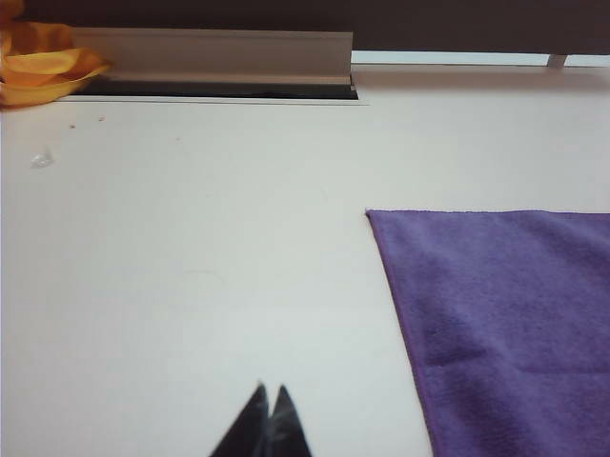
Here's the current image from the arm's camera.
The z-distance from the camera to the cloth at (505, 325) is 248 mm.
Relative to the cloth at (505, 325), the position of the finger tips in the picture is lower.
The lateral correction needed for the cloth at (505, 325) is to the right.
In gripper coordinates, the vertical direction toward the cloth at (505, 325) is down.
